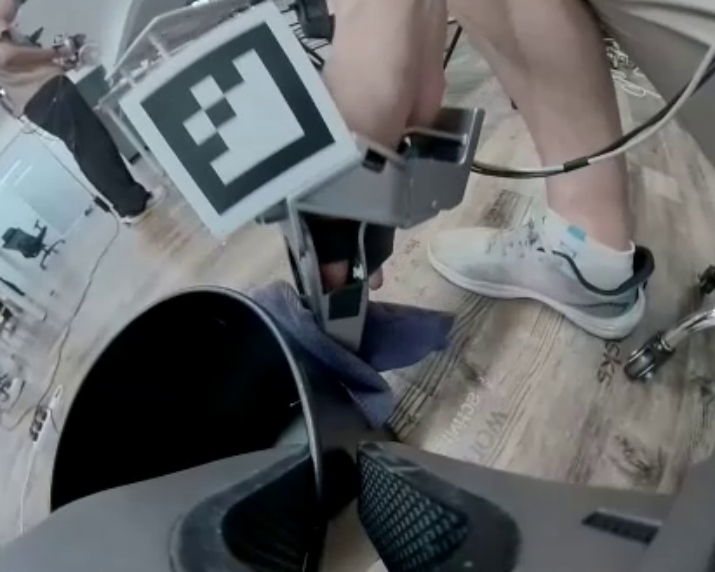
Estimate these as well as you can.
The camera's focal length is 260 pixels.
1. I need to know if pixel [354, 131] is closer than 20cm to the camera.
Yes
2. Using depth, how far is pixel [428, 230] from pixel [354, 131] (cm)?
It's about 39.7cm.
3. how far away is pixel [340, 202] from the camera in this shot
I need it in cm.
10.7cm.
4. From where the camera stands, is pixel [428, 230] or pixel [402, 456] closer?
Pixel [402, 456], by the look of it.
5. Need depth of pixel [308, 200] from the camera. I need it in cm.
Maybe 10.2cm.
